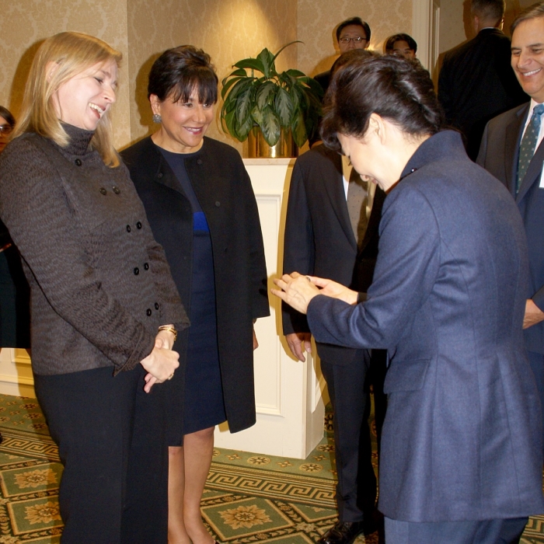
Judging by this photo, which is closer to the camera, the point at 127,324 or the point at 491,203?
the point at 491,203

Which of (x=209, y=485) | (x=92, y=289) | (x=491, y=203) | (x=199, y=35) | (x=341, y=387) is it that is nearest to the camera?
(x=491, y=203)

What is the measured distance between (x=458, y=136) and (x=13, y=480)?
257 centimetres

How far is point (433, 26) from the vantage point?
632 cm

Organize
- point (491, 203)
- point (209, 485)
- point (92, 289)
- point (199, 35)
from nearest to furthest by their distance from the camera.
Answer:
point (491, 203) < point (92, 289) < point (209, 485) < point (199, 35)

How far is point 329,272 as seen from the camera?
6.89 feet

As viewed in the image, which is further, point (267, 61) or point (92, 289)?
point (267, 61)

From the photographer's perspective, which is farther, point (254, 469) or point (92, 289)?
point (254, 469)

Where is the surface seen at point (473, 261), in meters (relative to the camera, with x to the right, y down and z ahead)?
(0.38, -0.02, 1.13)

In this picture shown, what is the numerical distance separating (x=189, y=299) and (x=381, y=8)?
5022 millimetres

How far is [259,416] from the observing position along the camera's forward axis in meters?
3.07

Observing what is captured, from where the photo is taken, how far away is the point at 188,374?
2119mm

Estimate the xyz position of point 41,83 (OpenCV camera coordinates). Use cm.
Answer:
(-57, -46, 147)

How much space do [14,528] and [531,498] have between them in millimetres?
2060

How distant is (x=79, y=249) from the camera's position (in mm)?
1430

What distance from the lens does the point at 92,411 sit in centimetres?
149

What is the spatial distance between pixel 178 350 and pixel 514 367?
1.12 meters

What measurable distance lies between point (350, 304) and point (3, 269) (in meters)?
1.57

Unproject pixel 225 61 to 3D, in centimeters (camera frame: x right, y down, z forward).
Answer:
(-36, -166, 471)

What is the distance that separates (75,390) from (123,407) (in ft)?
0.47

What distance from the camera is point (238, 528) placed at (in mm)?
2383

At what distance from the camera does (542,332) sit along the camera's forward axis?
2012mm

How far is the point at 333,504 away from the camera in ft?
8.39
